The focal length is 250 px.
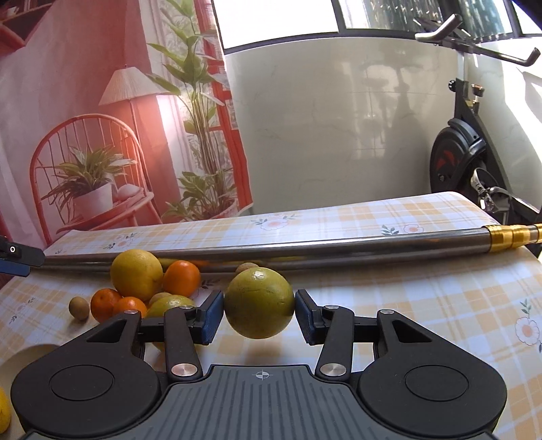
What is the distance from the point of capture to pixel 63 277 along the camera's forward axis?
1.059 feet

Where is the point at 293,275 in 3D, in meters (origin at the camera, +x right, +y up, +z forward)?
(0.032, -0.037, 0.240)

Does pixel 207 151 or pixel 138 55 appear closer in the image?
pixel 138 55

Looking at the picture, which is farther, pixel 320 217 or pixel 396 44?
pixel 396 44

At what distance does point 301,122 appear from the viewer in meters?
1.154

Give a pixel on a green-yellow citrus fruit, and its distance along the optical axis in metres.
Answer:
[259,303], 0.123 metres

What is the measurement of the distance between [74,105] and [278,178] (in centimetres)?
102.1

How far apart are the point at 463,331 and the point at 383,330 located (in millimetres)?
132

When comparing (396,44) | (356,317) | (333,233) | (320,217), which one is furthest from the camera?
(396,44)

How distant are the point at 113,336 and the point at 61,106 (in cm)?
82.0

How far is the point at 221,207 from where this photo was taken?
1.096 metres

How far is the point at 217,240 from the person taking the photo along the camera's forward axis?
343 mm

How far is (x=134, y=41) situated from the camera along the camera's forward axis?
2.001ft

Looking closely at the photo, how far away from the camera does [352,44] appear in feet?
2.983

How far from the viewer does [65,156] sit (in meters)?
0.568

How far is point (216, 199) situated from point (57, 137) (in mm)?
698

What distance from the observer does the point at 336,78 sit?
3.329ft

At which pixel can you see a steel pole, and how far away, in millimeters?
(305, 249), 232 millimeters

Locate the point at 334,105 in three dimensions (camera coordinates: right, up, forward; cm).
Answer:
(36.4, 64.8, 108.5)
